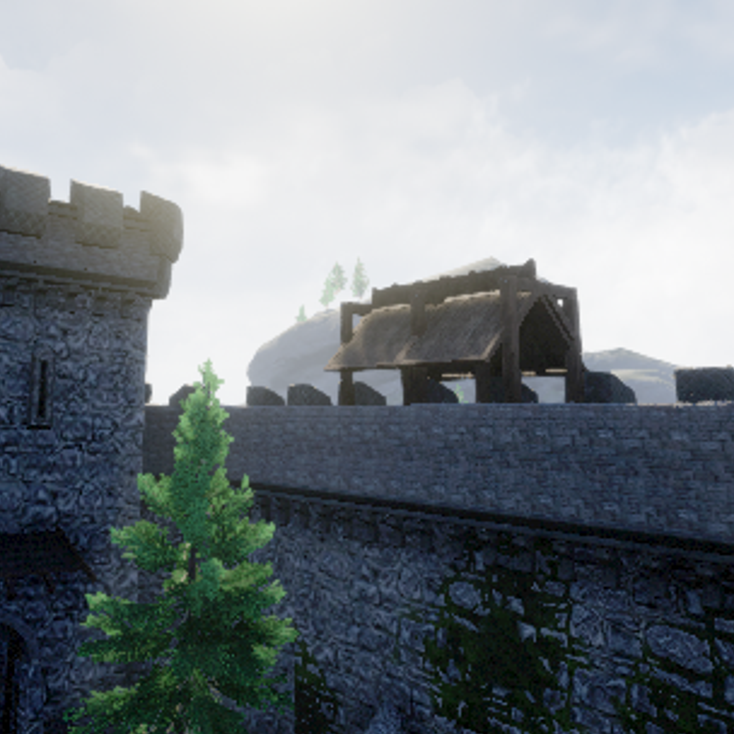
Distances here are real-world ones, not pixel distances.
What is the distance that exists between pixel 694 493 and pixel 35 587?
17.2 metres

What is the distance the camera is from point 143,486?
55.5ft

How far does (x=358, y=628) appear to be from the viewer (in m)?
23.7

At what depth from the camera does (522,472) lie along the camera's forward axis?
64.0 ft

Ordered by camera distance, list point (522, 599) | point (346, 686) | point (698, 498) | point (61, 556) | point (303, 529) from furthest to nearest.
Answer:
point (303, 529) > point (346, 686) > point (61, 556) > point (522, 599) > point (698, 498)

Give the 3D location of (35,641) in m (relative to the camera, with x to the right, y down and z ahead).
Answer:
(-9.64, 7.92, 21.98)

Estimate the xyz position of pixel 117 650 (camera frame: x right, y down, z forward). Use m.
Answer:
(-5.15, 5.75, 15.83)

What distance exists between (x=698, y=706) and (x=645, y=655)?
1162 millimetres

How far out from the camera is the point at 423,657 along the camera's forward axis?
21998mm

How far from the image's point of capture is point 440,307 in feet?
77.8

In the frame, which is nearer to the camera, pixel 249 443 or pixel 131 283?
pixel 131 283

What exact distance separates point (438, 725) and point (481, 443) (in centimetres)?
737

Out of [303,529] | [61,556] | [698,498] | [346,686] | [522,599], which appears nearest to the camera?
[698,498]

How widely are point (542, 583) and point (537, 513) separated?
1704 millimetres

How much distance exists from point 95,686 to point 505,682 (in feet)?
39.0

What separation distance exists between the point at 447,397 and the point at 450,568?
7.26 metres

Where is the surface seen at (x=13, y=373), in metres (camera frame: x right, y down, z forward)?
(-10.57, 0.26, 21.74)

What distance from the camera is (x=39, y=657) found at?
2213 cm

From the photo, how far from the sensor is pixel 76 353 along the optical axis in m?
23.2

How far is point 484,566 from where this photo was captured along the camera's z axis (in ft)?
68.2

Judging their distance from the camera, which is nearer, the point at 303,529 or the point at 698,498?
the point at 698,498

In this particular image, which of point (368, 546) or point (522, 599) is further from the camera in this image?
point (368, 546)

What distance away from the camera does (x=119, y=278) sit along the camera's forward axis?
23.8 metres
